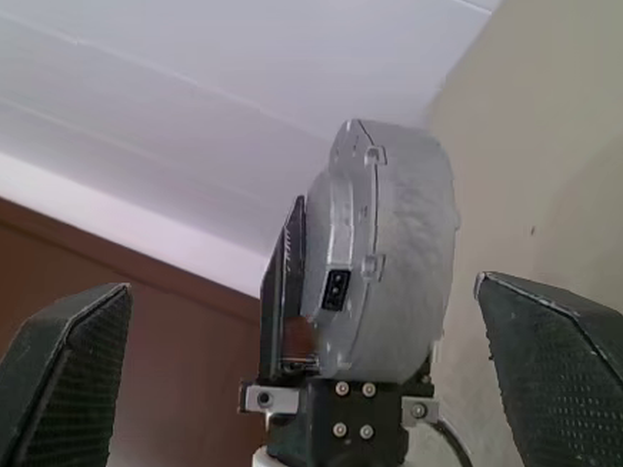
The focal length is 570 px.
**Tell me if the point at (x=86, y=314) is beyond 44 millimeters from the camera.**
Yes.

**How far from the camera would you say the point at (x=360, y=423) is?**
173 millimeters.

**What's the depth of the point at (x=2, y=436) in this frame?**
56 millimeters.

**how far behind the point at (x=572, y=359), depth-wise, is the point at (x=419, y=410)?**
101 millimeters.

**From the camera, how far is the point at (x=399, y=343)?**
156 millimeters.

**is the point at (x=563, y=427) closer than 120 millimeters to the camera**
Yes.

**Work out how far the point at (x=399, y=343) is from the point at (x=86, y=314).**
97 millimeters.

